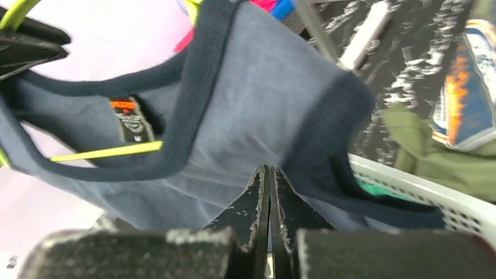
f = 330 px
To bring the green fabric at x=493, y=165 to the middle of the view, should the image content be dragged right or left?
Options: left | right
left
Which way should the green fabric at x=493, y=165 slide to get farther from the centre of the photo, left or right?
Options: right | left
right
